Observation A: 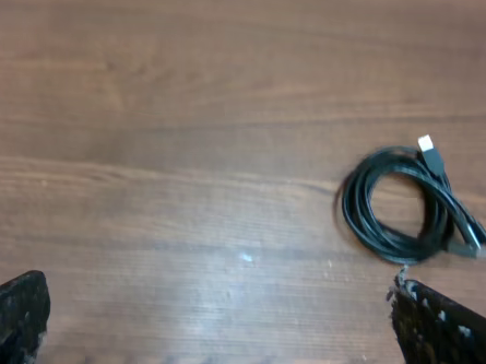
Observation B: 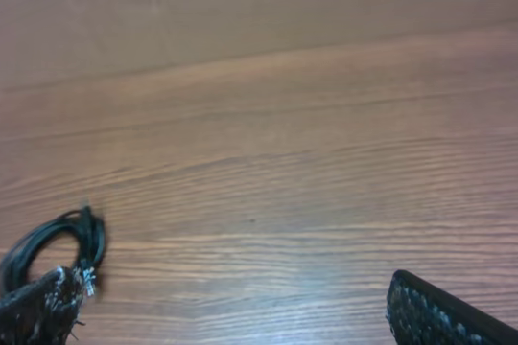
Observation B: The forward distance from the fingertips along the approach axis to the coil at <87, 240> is 23.0 cm.
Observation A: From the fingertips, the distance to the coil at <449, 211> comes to 33.6 cm.
